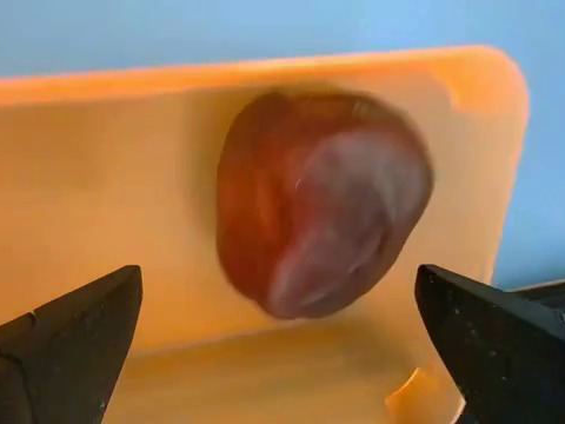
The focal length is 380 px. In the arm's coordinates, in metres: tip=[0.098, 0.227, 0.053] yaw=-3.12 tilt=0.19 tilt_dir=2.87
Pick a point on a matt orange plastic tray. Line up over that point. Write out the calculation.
Matt orange plastic tray: at (39, 212)
Going straight down, the gripper lands at: (244, 207)
Error right in the picture ≈ -0.077 m
Error up in the picture ≈ 0.006 m
Picture right, in the arm's axes = (cos(yaw), sin(yaw)) = (cos(-3.12), sin(-3.12)) = (-1.000, -0.022)
Picture up, in the arm's axes = (-sin(yaw), cos(yaw)) = (0.022, -1.000)
Move = error right × picture right + error up × picture up = -0.077 × (-1.000, -0.022) + 0.006 × (0.022, -1.000) = (0.077, -0.004) m
New position = tip + move = (0.098, 0.227) + (0.077, -0.004) = (0.175, 0.223) m
Distance to move = √(0.077² + (-0.004)²) = 0.077 m
Already lined up (within 0.02 m)? 0.077 ≥ 0.02, so no
